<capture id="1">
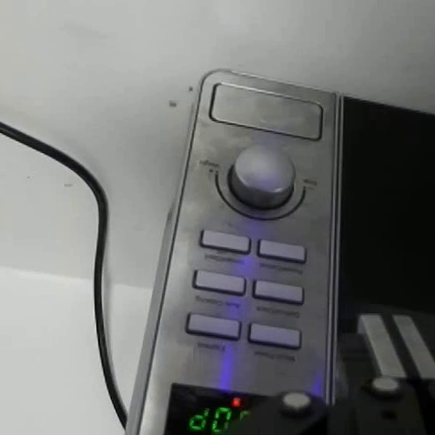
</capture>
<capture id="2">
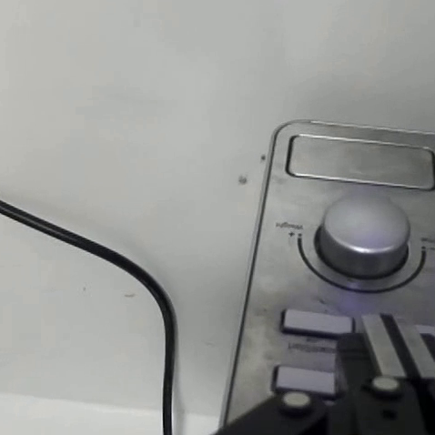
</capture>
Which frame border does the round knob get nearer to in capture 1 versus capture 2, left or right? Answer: Left.
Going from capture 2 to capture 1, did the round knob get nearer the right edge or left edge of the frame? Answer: Left edge.
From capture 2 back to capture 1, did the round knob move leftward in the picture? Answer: Yes.
